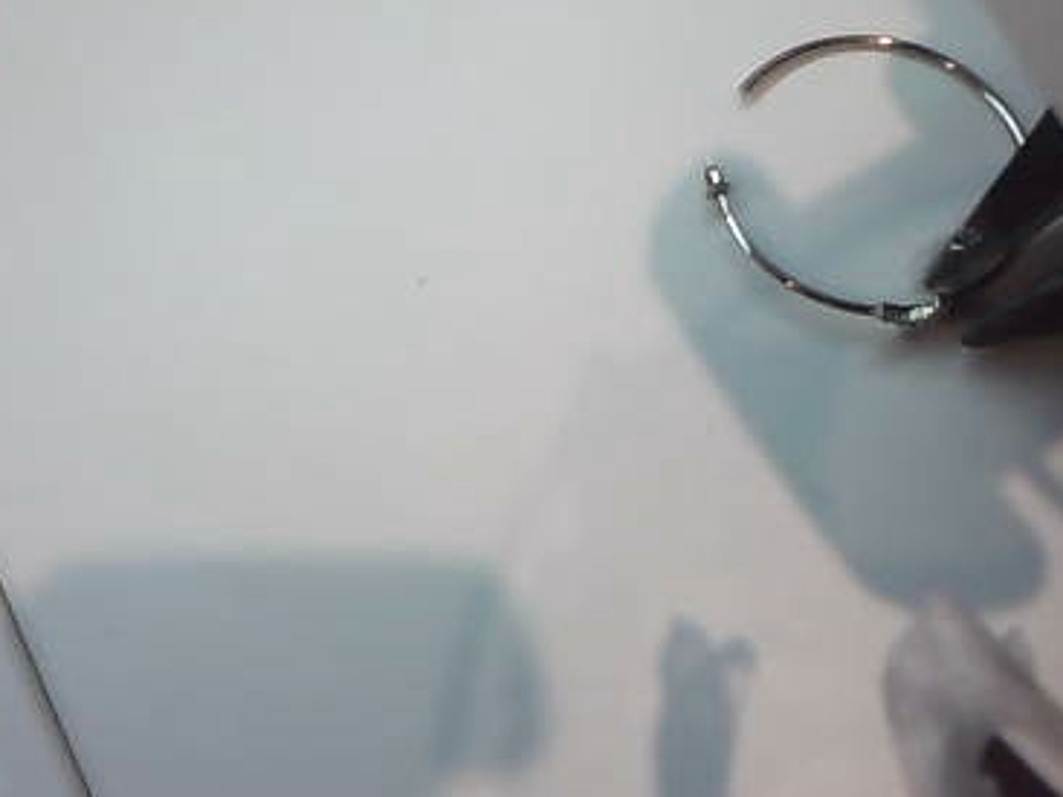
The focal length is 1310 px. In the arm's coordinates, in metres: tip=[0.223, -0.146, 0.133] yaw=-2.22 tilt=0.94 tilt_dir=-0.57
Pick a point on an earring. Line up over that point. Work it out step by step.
Earring: at (873, 172)
Going straight down, the gripper lands at: (549, 795)
Offset right in the image ≈ 0.054 m
Offset up in the image ≈ 0.100 m
Image right, in the arm's axes = (cos(yaw), sin(yaw)) = (cos(-2.22), sin(-2.22)) = (-0.605, -0.797)
Image up, in the arm's axes = (-sin(yaw), cos(yaw)) = (0.797, -0.605)
Move = offset right × image right + offset up × image up = 0.054 × (-0.605, -0.797) + 0.100 × (0.797, -0.605) = (0.047, -0.104) m
Goal = tip + move = (0.223, -0.146) + (0.047, -0.104) = (0.270, -0.250) m
Distance to move = √(0.047² + (-0.104)²) = 0.114 m
Lined up before the move (within 0.02 m)? 0.114 ≥ 0.02, so no
